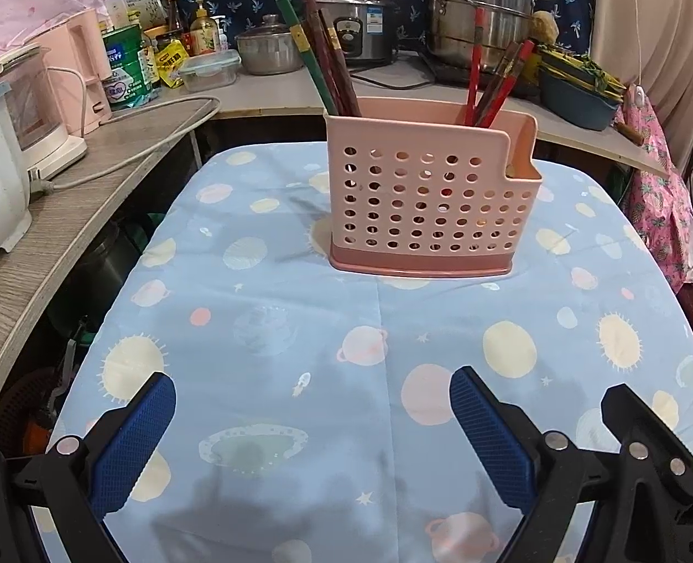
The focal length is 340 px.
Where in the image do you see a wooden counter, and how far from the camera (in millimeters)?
(49, 223), 273 millimeters

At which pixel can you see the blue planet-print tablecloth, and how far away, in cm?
[320,356], 25.6 cm

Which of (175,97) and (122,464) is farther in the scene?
(175,97)

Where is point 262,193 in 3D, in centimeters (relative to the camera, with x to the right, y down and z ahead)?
(-10.3, -11.0, 40.5)

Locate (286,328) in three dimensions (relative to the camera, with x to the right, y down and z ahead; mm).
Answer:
(-48, 38, 272)

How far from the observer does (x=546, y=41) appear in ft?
2.072

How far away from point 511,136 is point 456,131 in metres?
0.103

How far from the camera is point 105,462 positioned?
5.7 cm

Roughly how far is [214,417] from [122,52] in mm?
751

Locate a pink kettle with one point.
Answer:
[82, 68]

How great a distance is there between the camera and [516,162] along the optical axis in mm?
280

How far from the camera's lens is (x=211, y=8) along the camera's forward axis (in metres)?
0.814

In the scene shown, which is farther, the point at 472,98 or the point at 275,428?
the point at 472,98

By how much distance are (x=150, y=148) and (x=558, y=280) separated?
506mm

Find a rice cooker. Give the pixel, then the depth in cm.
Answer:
(356, 19), 63.4 cm

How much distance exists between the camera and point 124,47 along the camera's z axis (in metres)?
0.481

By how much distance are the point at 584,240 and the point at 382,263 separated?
28.0cm

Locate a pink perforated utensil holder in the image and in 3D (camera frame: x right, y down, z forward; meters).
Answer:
(431, 196), at (0.067, -0.066, 0.253)

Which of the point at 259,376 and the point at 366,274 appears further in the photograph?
the point at 366,274

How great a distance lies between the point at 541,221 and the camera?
1.232ft

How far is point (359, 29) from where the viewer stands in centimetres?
65.3

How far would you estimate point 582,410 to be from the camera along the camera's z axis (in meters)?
0.216
